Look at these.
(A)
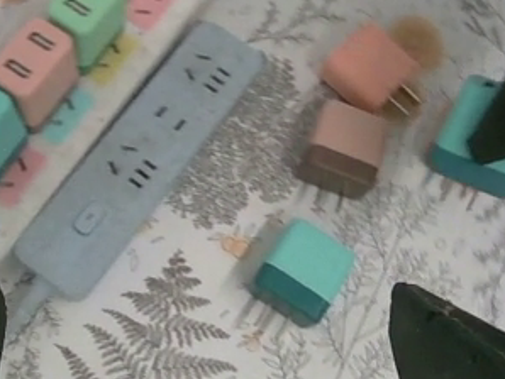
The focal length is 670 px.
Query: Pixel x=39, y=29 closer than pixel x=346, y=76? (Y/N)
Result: Y
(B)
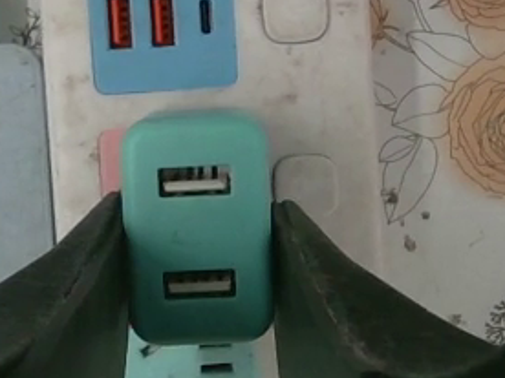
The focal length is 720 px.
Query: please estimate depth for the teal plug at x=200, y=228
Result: Around 12.4 cm
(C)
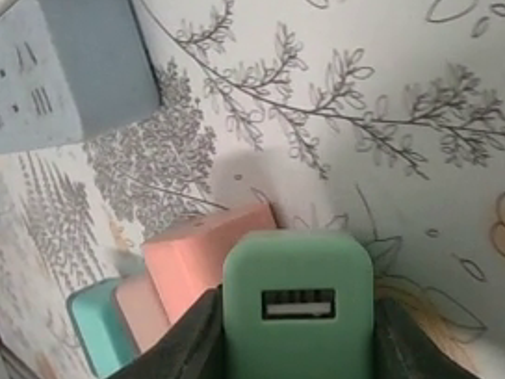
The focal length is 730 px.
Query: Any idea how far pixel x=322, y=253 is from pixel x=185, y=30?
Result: Around 9.6 cm
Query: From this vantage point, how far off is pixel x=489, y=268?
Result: Around 12.9 cm
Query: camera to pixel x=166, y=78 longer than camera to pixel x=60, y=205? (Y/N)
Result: N
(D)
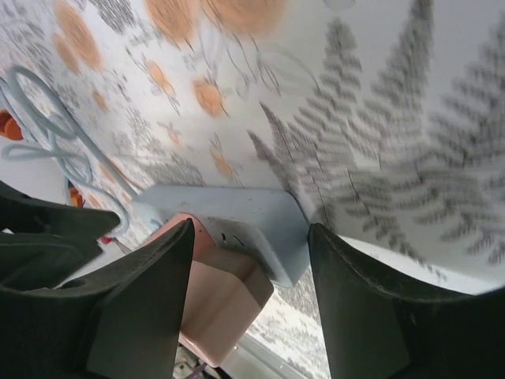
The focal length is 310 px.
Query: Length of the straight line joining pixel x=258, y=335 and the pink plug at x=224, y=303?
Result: Around 28.3 cm
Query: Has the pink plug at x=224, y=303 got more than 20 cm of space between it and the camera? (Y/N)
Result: N
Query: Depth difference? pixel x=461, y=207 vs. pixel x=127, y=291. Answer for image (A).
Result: Around 5.5 cm
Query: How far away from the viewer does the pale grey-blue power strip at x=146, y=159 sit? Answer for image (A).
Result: Around 35.1 cm
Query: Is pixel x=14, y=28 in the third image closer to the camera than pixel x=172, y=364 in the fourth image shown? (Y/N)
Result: N
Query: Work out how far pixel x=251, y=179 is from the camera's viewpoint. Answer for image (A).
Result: Around 38.9 cm
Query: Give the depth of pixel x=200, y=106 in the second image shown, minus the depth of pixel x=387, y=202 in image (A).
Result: -23.5 cm
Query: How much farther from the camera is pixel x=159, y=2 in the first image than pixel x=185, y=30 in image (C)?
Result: 18.1 cm
